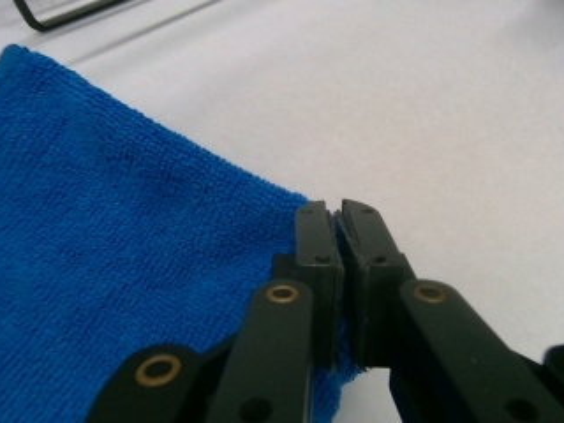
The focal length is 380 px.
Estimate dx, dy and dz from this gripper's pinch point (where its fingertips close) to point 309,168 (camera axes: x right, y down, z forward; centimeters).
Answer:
(-0.3, -2.5, 4.7)

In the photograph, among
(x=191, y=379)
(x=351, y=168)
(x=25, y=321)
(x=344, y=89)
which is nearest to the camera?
(x=191, y=379)

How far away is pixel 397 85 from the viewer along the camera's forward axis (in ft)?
0.619

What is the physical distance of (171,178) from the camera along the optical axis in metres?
0.110

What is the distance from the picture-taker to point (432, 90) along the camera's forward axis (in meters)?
0.190

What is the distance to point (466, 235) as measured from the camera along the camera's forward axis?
15.2cm

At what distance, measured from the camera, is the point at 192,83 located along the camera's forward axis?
0.174 metres

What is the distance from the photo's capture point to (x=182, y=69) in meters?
0.178

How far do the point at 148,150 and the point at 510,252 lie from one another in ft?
0.460

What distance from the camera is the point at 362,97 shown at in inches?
7.17

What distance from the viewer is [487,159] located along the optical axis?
0.565 ft

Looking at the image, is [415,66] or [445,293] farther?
[415,66]

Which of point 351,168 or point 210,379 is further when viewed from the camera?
point 351,168

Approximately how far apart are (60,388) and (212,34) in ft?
0.543

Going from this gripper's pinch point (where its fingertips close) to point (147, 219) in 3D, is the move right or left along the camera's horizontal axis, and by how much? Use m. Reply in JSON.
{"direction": "left", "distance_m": 0.051}

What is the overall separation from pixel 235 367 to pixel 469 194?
0.142 m

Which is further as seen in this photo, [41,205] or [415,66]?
[415,66]

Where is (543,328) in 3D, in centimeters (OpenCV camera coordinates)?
(9.6, 4.3, 13.6)

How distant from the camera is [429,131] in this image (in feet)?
0.579

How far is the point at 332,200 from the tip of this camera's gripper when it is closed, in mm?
43

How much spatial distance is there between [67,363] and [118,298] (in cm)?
1.8

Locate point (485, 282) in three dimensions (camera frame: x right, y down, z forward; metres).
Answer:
(0.078, 0.027, 0.143)

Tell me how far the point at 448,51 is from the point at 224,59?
122mm

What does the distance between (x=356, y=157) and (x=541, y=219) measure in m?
0.084

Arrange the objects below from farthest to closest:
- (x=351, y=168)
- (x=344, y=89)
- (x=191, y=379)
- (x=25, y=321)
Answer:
(x=344, y=89), (x=351, y=168), (x=25, y=321), (x=191, y=379)

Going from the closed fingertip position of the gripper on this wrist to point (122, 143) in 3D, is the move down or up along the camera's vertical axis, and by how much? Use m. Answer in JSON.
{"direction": "up", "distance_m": 0.026}

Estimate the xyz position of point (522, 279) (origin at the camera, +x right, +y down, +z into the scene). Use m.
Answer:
(0.094, 0.026, 0.145)
